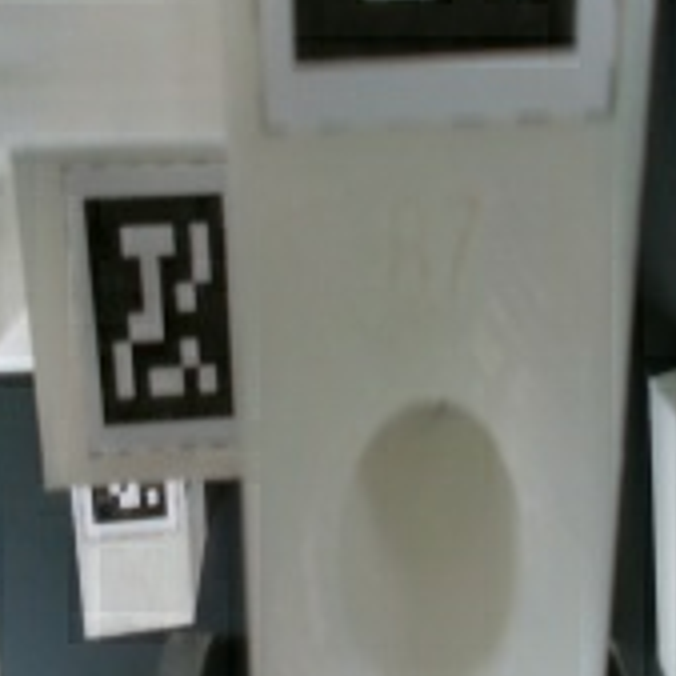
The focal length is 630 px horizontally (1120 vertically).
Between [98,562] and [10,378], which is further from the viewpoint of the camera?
[10,378]

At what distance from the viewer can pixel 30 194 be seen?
8.5 centimetres

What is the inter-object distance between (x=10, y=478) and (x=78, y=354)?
0.139 meters

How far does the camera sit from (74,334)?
0.295 ft

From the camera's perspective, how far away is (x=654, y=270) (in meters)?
0.198

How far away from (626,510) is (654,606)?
0.084 ft

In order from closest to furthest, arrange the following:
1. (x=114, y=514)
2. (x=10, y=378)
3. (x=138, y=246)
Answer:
1. (x=138, y=246)
2. (x=114, y=514)
3. (x=10, y=378)

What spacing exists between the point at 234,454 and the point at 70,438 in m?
0.023

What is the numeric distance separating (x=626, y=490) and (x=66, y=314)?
0.186 meters

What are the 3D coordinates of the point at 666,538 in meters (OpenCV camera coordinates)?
(0.108, 0.037, 0.205)

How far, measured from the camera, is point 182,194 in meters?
0.085

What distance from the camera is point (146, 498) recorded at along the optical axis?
17.5 cm

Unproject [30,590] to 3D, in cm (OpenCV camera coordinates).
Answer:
(-10.3, 4.7, 21.6)

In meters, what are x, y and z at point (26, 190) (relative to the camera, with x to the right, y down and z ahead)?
(-0.041, -0.011, 0.085)

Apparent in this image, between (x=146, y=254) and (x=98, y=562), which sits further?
(x=98, y=562)

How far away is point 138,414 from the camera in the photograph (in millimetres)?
92

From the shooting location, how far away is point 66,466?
0.094 metres

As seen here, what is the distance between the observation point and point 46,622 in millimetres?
218

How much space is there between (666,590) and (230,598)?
0.146 meters

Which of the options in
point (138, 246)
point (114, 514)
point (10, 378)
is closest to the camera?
point (138, 246)

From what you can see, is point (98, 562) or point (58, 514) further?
point (58, 514)

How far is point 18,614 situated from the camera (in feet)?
0.713

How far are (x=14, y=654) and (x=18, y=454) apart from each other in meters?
0.043
